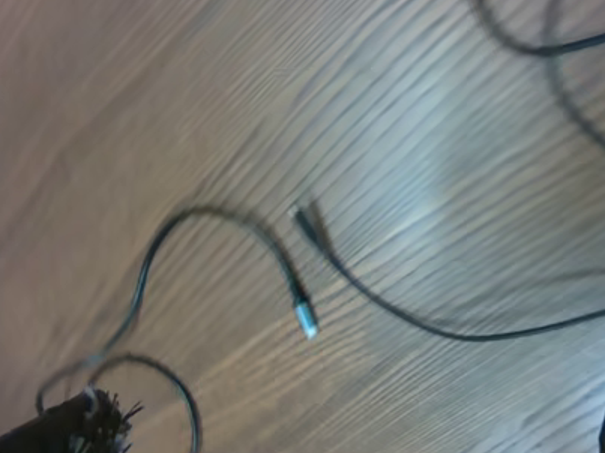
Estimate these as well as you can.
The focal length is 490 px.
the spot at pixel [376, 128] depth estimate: 13.0 inches.
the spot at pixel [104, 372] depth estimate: 18.2 inches.
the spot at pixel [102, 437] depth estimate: 3.7 inches.
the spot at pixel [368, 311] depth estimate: 14.0 inches.
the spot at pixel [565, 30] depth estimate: 10.8 inches.
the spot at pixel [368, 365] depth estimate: 14.3 inches.
